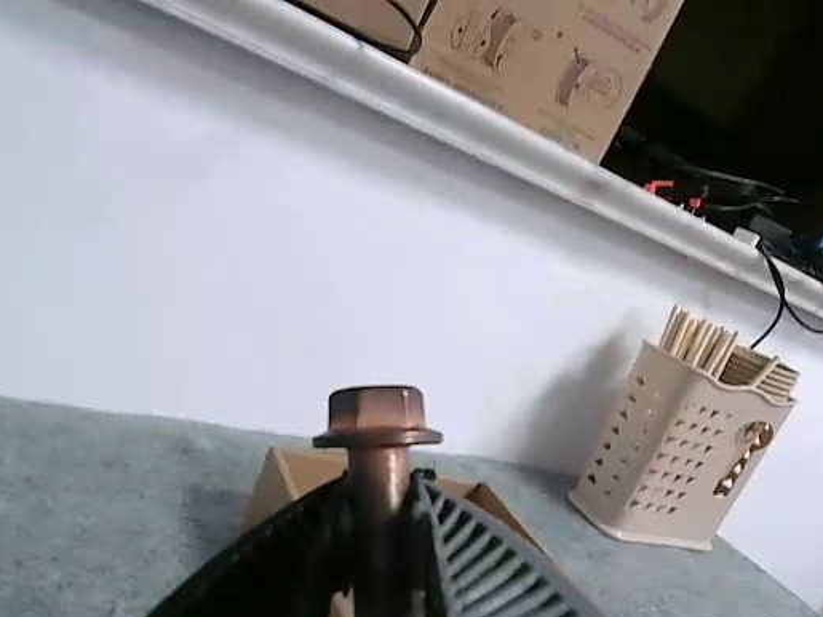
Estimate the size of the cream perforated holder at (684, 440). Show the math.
Actual size: about 15.3 cm
Opposite edges: (636, 541), (716, 379)
Size in pixels = sqrt((716 - 636)^2 + (541 - 379)^2) = 181 px
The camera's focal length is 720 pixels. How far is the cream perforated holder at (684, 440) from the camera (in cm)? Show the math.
Depth = focal length * actual size / size in pixels = 720 * 15.3 / 181 = 60.9 cm
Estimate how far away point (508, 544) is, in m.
0.099
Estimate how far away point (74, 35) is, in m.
0.393
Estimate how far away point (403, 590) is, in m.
0.113
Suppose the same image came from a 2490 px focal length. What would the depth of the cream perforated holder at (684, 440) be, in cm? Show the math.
Depth = focal length * actual size / size in pixels = 2490 * 15.3 / 181 = 210.5 cm
